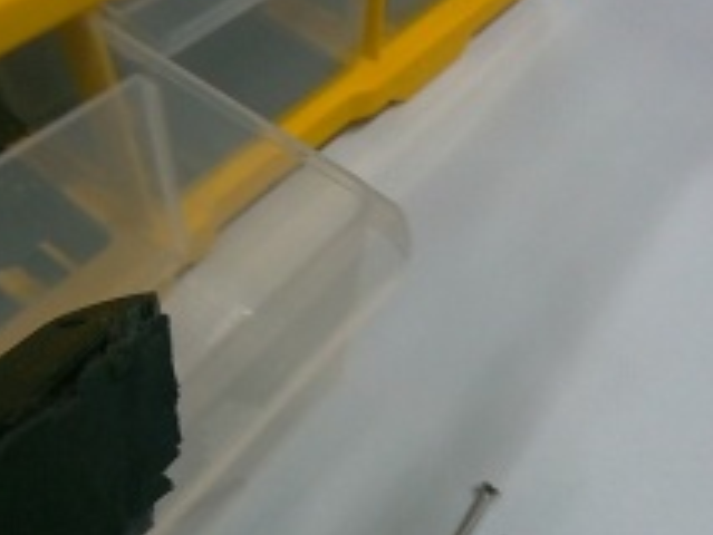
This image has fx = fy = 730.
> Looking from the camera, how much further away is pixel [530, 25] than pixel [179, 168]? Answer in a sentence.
The depth offset of pixel [530, 25] relative to pixel [179, 168] is 17.0 cm.
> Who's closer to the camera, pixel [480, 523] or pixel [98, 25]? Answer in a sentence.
Measured from the camera, the closer of pixel [480, 523] and pixel [98, 25] is pixel [98, 25].
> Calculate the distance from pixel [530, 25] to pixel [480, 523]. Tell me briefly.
Going straight from pixel [530, 25] to pixel [480, 523] covers 26.1 cm.
